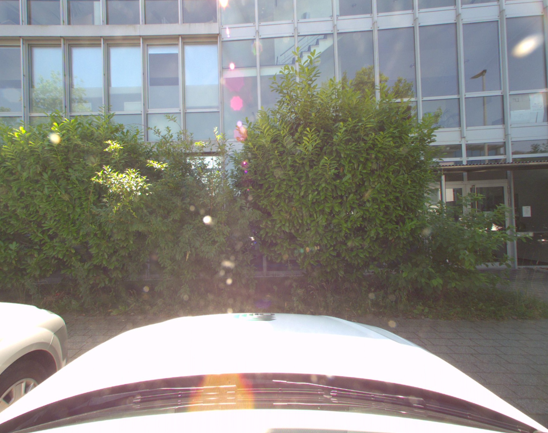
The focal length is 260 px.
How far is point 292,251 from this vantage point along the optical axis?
4210 millimetres

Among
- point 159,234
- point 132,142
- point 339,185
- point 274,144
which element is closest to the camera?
point 159,234

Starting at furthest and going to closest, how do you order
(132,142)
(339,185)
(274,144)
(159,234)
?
(132,142)
(274,144)
(339,185)
(159,234)

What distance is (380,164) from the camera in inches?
154

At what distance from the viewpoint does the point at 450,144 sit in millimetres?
8359

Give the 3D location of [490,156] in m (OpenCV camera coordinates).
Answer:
(7.72, -2.11, 10.08)

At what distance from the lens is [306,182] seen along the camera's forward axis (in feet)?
12.5

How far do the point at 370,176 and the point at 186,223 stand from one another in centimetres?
282

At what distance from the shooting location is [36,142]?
12.2 ft

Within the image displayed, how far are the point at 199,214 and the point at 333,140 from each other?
2.30m

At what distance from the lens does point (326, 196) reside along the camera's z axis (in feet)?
12.3

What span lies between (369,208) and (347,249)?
2.48 ft

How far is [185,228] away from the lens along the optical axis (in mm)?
3881

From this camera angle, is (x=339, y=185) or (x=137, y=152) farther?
(x=137, y=152)

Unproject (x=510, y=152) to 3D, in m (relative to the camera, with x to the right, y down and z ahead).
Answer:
(7.93, -2.15, 9.52)

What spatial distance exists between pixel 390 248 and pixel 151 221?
3730 mm

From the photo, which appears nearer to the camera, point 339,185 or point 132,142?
point 339,185

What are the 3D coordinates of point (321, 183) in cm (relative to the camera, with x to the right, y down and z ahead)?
(65, -45, 366)

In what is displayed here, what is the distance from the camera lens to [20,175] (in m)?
3.73

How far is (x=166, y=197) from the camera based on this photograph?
4.23 meters

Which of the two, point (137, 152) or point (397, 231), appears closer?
point (397, 231)

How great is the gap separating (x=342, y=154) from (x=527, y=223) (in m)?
8.88

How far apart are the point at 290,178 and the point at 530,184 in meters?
9.26
